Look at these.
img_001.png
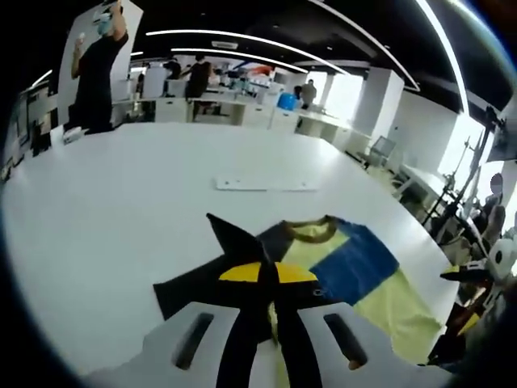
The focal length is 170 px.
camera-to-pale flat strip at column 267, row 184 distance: 47 centimeters
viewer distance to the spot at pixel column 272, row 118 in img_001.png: 223 centimeters
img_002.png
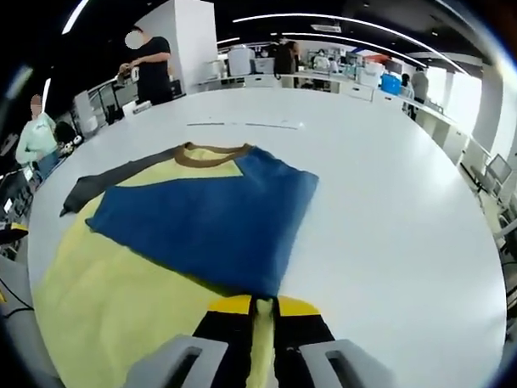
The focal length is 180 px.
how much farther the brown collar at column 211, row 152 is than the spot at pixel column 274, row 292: 17 centimeters
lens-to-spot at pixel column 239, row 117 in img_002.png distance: 42 centimeters
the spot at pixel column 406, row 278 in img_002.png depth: 10 centimeters
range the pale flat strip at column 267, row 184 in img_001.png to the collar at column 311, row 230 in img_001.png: 18 centimeters
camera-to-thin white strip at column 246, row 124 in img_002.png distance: 38 centimeters
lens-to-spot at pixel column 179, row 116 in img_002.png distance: 54 centimeters
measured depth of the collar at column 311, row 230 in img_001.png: 35 centimeters
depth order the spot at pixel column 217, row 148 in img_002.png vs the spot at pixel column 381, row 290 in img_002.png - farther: The spot at pixel column 217, row 148 in img_002.png
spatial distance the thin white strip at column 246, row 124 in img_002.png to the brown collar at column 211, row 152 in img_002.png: 14 centimeters
